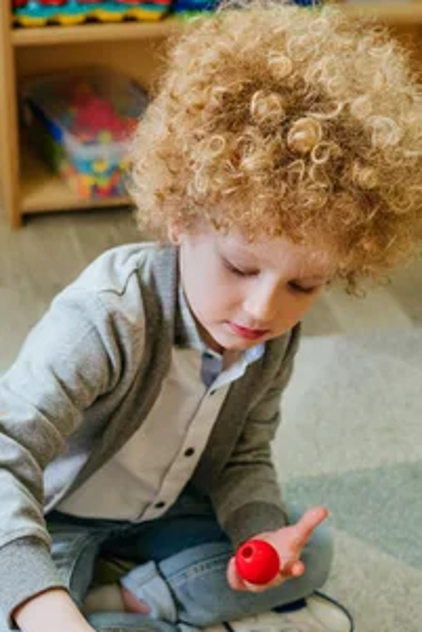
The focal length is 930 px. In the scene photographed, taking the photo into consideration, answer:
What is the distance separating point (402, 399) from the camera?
144 centimetres

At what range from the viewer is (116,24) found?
159cm

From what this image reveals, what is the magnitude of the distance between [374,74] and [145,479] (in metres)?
0.45

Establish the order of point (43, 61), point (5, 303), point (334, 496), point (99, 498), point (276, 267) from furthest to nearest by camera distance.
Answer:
point (43, 61) → point (5, 303) → point (334, 496) → point (99, 498) → point (276, 267)

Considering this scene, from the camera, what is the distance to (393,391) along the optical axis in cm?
145

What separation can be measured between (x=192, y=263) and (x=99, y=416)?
0.18 m

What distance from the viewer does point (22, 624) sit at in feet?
2.25

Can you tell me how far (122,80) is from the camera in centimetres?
189

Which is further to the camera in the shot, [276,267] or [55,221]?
[55,221]

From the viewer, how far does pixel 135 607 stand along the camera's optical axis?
1005 mm

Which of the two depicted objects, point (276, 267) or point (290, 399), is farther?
point (290, 399)

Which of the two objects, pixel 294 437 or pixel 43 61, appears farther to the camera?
pixel 43 61

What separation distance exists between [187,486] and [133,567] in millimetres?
116

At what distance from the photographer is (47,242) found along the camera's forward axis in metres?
1.71

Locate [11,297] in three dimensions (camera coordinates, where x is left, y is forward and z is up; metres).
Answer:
(0.34, 1.56, 0.03)

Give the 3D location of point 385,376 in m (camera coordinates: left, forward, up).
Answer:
(-0.27, 1.48, -0.10)

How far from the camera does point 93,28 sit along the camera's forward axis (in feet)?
5.14

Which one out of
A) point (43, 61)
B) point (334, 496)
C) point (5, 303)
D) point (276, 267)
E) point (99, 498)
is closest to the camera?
point (276, 267)

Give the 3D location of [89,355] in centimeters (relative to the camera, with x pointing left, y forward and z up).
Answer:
(11, 81, -4)

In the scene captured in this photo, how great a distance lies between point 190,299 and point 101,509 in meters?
0.28

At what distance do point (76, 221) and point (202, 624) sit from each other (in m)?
0.97

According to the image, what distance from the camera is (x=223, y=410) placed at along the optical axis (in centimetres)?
96

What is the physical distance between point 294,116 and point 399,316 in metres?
0.93
